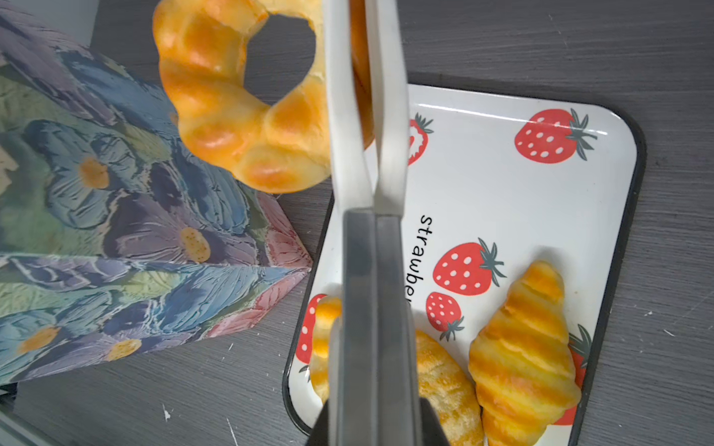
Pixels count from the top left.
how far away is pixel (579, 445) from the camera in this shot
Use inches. about 10.4 inches
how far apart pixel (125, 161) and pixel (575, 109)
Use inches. about 13.7 inches
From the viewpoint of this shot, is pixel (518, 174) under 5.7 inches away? no
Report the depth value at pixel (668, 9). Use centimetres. about 26.6 centimetres
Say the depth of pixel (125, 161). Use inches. about 9.0 inches
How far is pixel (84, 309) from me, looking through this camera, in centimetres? about 21.5 centimetres
